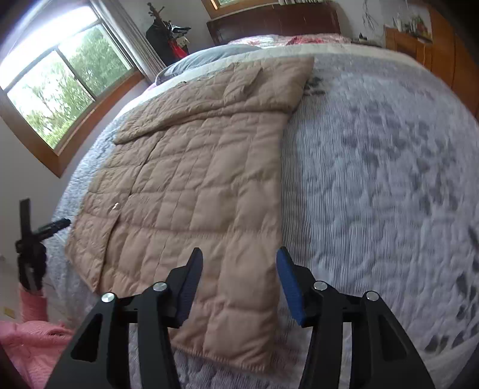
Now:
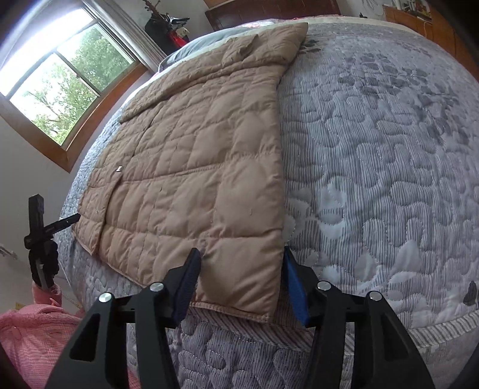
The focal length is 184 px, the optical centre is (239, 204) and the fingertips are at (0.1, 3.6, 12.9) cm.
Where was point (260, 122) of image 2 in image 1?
[264, 196]
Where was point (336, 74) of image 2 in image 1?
[340, 131]
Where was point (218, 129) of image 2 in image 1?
[221, 195]
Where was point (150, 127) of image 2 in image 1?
[147, 164]
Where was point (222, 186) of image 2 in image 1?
[226, 263]
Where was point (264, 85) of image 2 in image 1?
[268, 144]
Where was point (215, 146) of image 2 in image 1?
[218, 215]
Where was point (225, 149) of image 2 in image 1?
[228, 220]
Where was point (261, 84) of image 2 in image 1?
[265, 142]
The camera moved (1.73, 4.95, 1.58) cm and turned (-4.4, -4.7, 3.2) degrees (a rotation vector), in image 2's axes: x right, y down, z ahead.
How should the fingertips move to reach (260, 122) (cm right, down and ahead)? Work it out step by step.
Same point in image 1: (264, 196)
Lens distortion: too large to triangulate
Estimated depth ≈ 15.5 cm
Right of the camera ≈ 1.9 cm
Down from the camera ≈ -7.5 cm
Offset = (right, down, depth) - fingertips = (1.9, -7.5, 15.5) - (0.1, 3.6, 12.9) = (1.8, -11.1, 2.6) cm
Between the fingers? no
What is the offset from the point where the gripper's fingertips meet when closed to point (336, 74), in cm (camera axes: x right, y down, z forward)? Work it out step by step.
Same point in image 1: (340, 131)
Lens distortion: too large to triangulate
Estimated depth ≈ 17.4 cm
Right of the camera ≈ 12.9 cm
Down from the camera ≈ -17.4 cm
Offset = (right, down, depth) - fingertips = (12.9, -17.4, 17.4) - (0.1, 3.6, 12.9) = (12.8, -21.0, 4.5) cm
Between the fingers? no
